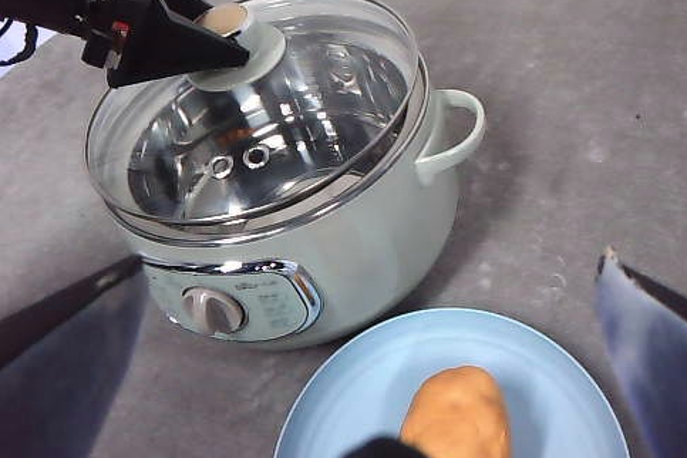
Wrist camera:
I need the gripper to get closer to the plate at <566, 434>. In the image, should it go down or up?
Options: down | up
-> down
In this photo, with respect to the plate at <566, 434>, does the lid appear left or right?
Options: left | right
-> left
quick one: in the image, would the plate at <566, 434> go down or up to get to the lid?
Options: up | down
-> up
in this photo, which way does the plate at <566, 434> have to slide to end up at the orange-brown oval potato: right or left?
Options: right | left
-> left
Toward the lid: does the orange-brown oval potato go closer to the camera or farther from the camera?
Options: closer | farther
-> farther
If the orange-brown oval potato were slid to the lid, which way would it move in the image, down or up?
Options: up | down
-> up
